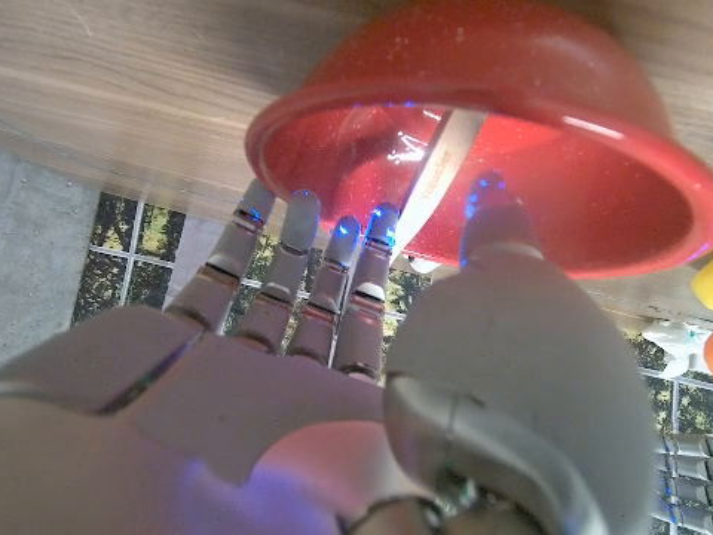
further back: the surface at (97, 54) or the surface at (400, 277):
surface at (400, 277)
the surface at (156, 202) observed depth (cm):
74.4
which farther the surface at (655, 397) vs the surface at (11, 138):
surface at (655, 397)
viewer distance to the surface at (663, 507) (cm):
30.3
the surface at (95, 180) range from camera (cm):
65.5
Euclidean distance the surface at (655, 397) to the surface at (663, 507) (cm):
48.9
